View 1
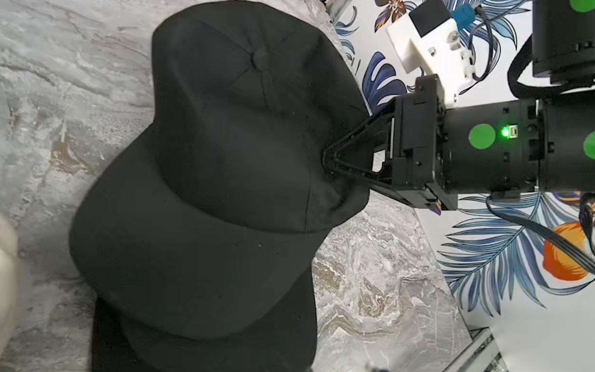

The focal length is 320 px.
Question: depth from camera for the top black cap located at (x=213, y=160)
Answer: Depth: 0.229 m.

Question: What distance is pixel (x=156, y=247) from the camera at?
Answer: About 0.229 m.

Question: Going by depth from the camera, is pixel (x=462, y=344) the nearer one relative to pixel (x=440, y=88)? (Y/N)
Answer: N

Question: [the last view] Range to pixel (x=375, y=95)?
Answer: That's 0.723 m.

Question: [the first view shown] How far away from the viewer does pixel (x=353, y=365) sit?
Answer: Close to 0.355 m.

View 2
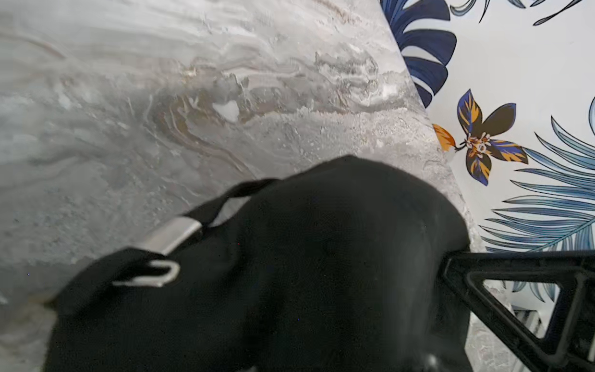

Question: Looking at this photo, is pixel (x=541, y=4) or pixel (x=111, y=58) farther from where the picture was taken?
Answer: Pixel (x=541, y=4) is further.

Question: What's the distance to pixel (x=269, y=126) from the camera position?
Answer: Approximately 0.293 m.

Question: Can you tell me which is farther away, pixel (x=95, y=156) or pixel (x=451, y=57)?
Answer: It's pixel (x=451, y=57).

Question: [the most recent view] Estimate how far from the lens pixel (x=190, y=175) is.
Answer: The depth is 0.244 m.

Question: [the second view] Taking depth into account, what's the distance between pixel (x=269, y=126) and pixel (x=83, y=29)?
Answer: Somewhere around 0.134 m.

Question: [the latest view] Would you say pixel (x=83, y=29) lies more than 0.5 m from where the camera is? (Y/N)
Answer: N

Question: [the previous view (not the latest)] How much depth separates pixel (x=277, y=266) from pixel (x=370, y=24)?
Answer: 0.484 m behind.

